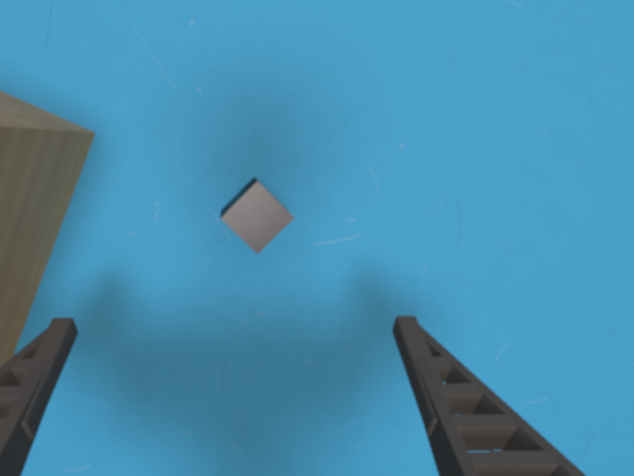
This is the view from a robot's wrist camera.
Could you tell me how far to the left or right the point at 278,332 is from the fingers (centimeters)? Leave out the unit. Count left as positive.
-1.6
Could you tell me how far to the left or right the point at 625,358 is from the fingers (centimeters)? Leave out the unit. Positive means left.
-19.0
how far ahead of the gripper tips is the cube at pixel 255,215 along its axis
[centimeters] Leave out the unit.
4.6
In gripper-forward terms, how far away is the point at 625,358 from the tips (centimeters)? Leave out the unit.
4.5
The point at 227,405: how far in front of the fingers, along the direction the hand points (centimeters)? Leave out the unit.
2.7
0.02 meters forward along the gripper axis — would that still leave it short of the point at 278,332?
yes
